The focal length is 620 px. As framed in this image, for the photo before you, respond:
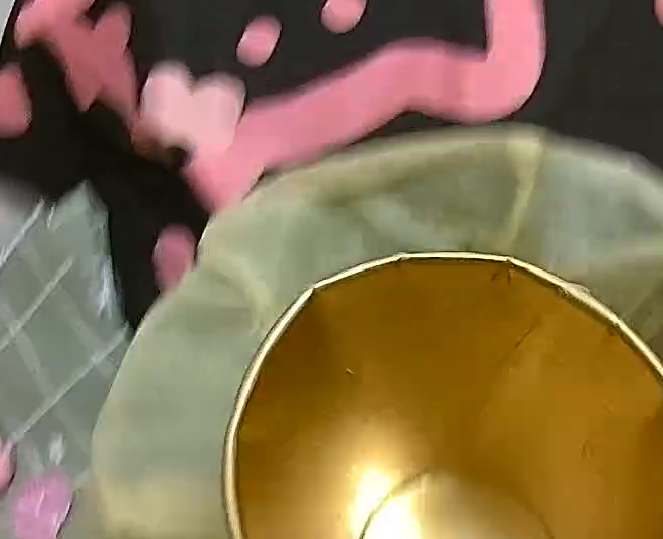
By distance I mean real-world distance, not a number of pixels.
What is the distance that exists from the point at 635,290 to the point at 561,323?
0.322ft

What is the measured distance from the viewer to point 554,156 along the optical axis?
0.21 metres

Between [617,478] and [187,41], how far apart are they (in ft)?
0.91

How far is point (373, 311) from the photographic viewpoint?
0.341ft

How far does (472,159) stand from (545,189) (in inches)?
1.21

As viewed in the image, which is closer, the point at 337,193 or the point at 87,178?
the point at 337,193

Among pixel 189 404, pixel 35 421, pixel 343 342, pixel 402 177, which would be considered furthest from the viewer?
pixel 35 421

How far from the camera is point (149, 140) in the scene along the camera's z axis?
0.31 m

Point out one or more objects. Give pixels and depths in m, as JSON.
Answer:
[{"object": "gold-lined paper cup", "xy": [460, 488], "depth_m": 0.107}, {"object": "yellow-green trash bag", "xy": [359, 236], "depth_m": 0.261}]

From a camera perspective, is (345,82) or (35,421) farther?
(35,421)

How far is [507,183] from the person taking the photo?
0.23 m

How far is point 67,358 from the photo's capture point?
1.116ft

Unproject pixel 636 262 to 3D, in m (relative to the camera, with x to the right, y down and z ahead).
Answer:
(0.095, -0.004, 0.180)

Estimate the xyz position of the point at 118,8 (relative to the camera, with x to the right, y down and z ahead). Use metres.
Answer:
(-0.116, -0.138, 0.294)

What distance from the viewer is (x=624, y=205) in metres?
0.20

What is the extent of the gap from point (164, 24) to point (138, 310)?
0.18m

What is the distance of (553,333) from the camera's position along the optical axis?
0.318ft

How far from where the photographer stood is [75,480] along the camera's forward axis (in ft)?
1.14
